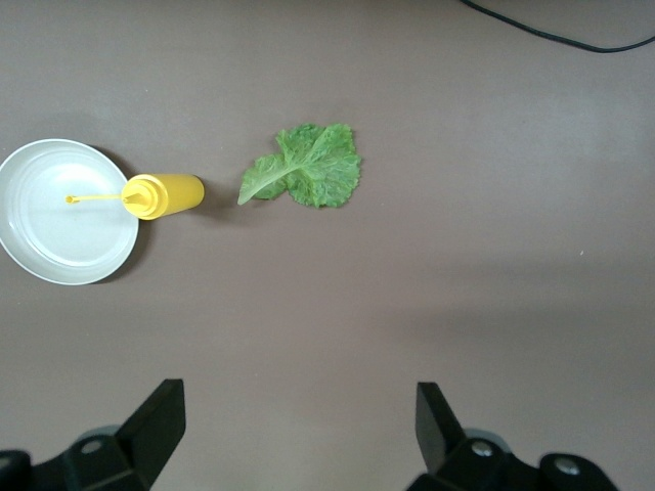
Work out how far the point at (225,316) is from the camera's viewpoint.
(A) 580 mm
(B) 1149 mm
(A)
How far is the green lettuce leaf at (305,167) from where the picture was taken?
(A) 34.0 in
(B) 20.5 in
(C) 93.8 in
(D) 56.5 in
(B)
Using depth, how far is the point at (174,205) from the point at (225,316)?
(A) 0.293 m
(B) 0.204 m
(B)
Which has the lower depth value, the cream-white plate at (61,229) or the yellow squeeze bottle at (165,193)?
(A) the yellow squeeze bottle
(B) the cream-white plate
(A)
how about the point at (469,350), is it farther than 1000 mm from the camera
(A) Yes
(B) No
(B)
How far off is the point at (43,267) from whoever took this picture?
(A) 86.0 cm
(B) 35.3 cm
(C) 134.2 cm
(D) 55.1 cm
(D)
